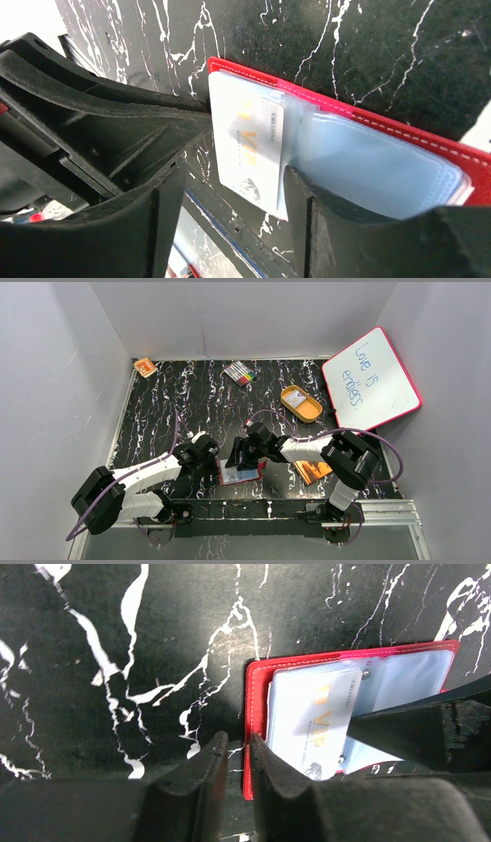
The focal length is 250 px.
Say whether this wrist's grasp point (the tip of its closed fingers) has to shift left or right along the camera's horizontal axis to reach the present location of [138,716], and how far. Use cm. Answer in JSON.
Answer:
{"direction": "left", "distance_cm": 4.9}

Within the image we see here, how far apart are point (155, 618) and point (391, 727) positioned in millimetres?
148

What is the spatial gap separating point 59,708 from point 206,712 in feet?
0.22

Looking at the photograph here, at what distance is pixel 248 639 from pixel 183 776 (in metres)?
0.07

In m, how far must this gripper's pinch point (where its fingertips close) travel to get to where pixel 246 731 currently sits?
0.006

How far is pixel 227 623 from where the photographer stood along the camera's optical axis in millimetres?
117

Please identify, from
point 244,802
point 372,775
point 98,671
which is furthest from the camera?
point 372,775

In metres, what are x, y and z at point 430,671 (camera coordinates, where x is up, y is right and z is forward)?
(0.023, 0.129, 0.169)

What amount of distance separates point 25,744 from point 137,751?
0.161 ft

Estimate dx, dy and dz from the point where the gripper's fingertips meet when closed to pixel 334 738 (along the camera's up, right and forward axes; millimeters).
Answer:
(-4, 64, 16)

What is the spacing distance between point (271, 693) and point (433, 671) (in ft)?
0.40

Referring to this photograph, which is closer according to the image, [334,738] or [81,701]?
[81,701]

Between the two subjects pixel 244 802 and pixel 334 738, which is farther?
pixel 244 802

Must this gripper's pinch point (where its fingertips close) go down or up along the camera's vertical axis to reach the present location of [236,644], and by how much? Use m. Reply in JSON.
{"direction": "up", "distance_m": 0.048}

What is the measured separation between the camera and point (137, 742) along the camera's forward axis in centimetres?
13.3

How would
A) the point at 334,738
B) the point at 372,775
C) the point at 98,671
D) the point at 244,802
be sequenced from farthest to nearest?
1. the point at 372,775
2. the point at 244,802
3. the point at 334,738
4. the point at 98,671

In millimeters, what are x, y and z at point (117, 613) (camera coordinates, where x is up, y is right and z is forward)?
(37, -50, 100)

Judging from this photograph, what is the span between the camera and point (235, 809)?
7.44 inches

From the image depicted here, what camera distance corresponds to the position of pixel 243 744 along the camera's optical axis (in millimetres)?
158

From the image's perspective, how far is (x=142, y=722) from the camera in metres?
0.13

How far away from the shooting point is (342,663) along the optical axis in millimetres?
146

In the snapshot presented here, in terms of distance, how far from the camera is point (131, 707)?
0.401ft

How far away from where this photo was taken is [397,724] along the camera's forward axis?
152 mm

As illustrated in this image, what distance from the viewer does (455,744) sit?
0.14m

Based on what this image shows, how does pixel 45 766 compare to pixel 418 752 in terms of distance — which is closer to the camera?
pixel 45 766

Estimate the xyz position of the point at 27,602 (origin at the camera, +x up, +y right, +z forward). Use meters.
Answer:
(0.037, -0.077, 0.089)

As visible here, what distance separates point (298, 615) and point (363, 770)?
16.0 centimetres
